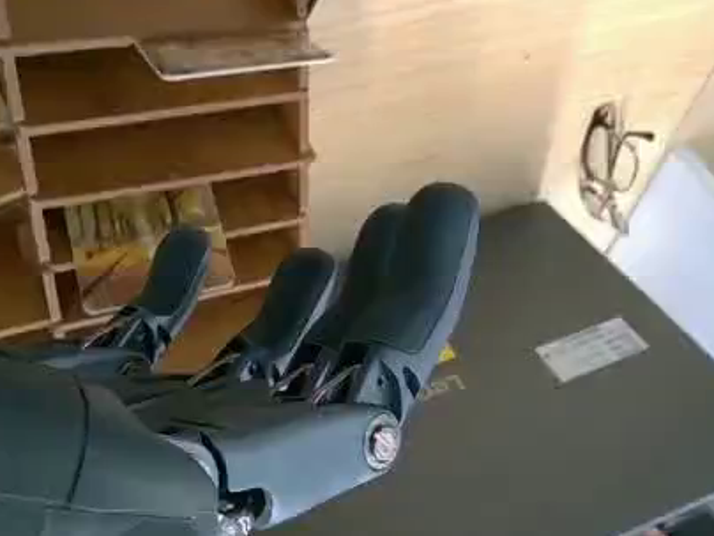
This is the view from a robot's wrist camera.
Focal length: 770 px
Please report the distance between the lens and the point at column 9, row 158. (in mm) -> 245 millimetres
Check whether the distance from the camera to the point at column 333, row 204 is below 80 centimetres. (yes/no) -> yes
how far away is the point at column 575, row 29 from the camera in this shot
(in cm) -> 45.9 centimetres
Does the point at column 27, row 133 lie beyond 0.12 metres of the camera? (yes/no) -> yes
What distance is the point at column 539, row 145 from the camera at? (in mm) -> 543 millimetres
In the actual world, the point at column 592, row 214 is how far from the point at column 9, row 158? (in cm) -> 50.7 centimetres
